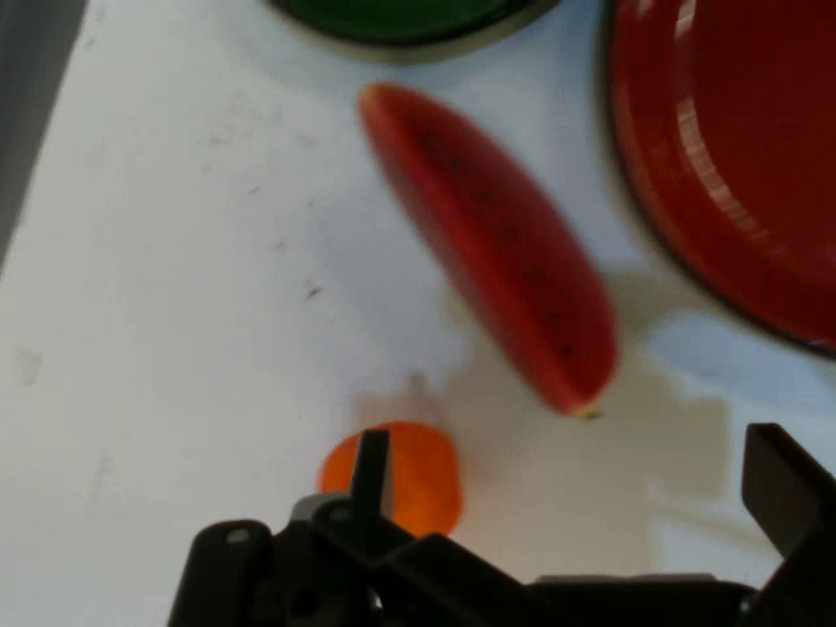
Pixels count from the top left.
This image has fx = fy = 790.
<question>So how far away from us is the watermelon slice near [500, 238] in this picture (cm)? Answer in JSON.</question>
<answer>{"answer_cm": 30.3}</answer>
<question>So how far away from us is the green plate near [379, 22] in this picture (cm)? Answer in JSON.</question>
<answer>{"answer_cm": 35.7}</answer>
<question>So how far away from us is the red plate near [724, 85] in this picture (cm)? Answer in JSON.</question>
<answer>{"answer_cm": 33.4}</answer>
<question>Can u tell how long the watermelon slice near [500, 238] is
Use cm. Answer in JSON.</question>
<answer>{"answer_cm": 14.3}</answer>
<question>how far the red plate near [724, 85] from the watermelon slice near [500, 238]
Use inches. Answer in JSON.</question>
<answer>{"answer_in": 4.8}</answer>
